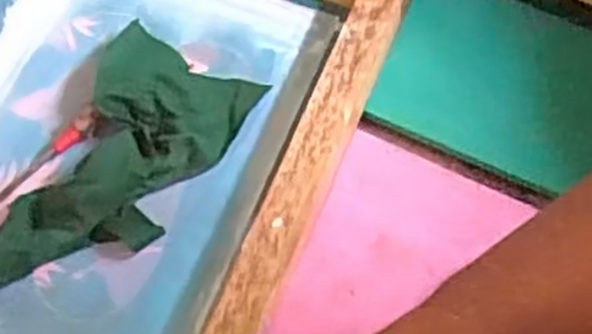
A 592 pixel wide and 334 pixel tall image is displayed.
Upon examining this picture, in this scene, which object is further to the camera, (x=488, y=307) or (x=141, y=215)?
(x=141, y=215)

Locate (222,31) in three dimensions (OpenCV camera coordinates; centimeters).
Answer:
(-6.0, -11.0, 73.6)

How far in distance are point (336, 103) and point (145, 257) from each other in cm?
17.8

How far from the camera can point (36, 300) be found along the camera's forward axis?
64.9cm

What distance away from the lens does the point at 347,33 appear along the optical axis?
687 mm

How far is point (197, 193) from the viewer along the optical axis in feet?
2.20

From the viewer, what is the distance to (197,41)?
28.70 inches

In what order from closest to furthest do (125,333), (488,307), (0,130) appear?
(488,307)
(125,333)
(0,130)

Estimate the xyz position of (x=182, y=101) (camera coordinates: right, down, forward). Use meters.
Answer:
(-0.087, -0.050, 0.693)

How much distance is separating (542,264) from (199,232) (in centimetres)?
27.9

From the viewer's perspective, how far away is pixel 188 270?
25.67 inches

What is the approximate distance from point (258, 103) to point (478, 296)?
0.913 feet

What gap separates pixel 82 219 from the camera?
2.156 feet

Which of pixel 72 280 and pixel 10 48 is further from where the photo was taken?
pixel 10 48

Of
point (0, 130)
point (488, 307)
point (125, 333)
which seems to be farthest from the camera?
point (0, 130)

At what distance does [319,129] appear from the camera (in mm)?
652

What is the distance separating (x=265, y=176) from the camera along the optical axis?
0.68 m

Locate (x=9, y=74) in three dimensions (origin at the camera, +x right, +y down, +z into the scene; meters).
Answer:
(-0.232, -0.075, 0.736)

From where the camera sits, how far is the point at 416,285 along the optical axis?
633mm

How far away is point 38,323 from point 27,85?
0.20 m

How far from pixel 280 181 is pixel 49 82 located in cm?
22.3

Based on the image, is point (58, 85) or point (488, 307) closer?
point (488, 307)

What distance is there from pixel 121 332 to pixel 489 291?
0.921 feet
